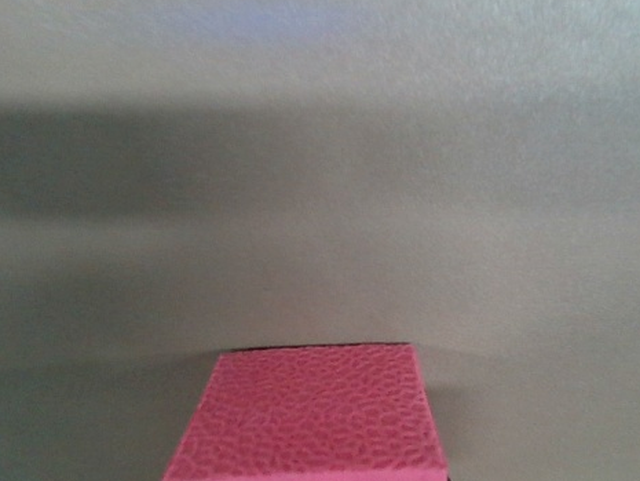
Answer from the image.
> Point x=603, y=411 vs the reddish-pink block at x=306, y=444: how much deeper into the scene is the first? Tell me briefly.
by 47 mm
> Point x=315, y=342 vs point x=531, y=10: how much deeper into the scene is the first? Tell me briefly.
by 32 mm
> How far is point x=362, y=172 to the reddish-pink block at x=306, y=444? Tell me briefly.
Straight line: 73 mm.
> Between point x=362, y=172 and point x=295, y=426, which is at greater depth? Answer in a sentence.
Point x=362, y=172 is farther.
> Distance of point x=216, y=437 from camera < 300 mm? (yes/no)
yes
